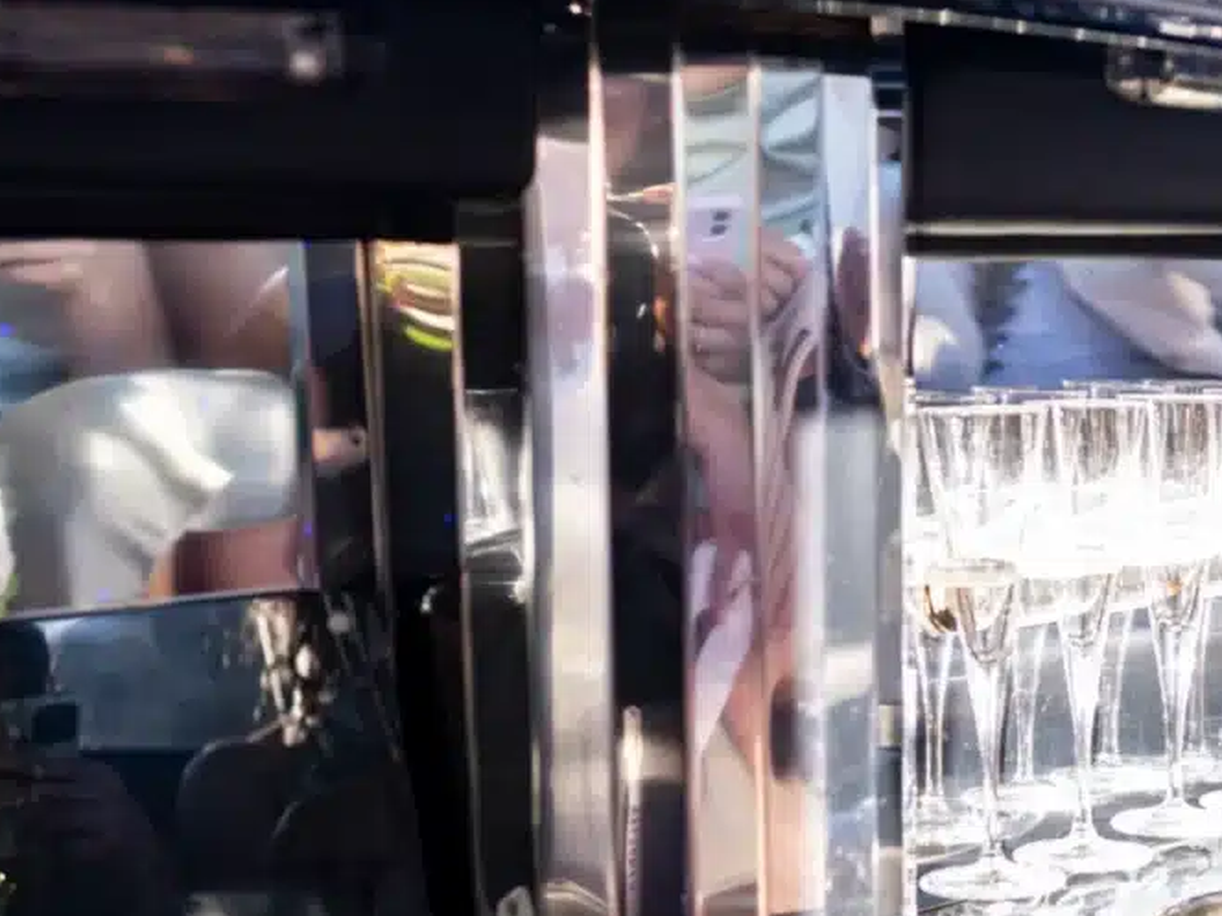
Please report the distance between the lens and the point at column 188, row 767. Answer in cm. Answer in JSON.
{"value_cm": 124.3}

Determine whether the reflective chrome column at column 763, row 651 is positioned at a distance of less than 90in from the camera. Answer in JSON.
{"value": true}

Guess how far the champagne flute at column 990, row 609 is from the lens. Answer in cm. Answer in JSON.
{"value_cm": 145.6}

